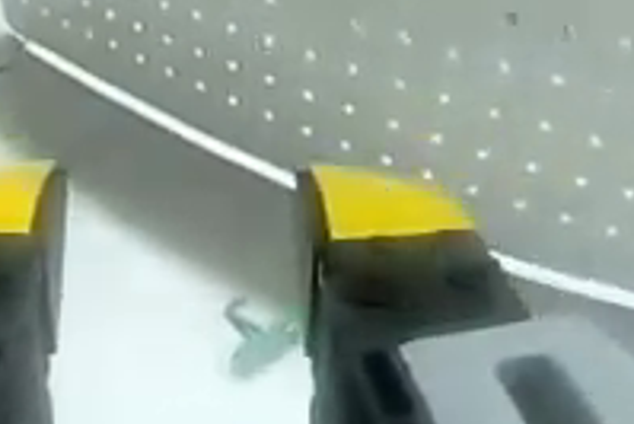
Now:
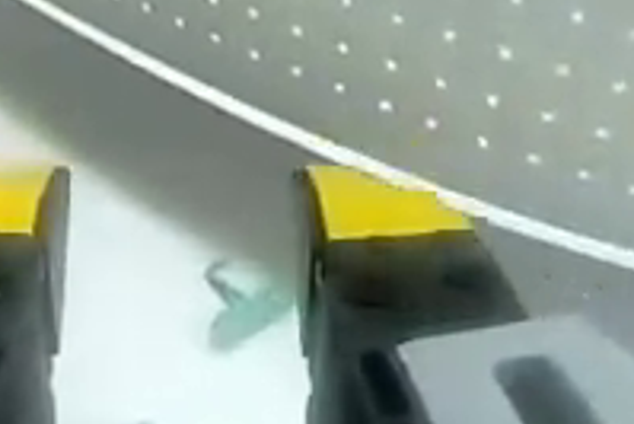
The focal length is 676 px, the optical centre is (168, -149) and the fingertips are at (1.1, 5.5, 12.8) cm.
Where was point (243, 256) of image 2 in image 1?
[259, 294]
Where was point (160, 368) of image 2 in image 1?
[185, 393]
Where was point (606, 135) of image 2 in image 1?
[585, 183]
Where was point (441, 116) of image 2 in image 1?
[436, 168]
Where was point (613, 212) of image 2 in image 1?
[592, 251]
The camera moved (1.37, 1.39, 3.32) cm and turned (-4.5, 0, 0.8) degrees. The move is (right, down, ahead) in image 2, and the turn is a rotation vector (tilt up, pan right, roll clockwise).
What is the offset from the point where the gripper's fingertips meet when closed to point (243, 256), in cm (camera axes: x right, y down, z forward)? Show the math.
In image 1: (259, 294)
Lens distortion: too large to triangulate
Depth ≈ 27.0 cm
Right of the camera ≈ 3.5 cm
Down from the camera ≈ 18.7 cm
Offset = (right, down, depth) − fingertips = (3.5, 18.7, 27.0) − (1.1, 5.5, 12.8) = (2.4, 13.2, 14.2) cm
If I closed now, would that point be between the fingertips? no
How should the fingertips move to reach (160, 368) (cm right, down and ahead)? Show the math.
In image 1: (185, 393)
Lens distortion: too large to triangulate
Depth ≈ 21.5 cm
Right of the camera ≈ -0.3 cm
Down from the camera ≈ 21.0 cm
Offset = (right, down, depth) − fingertips = (-0.3, 21.0, 21.5) − (1.1, 5.5, 12.8) = (-1.4, 15.5, 8.7) cm
If I closed now, would that point be between the fingertips? no
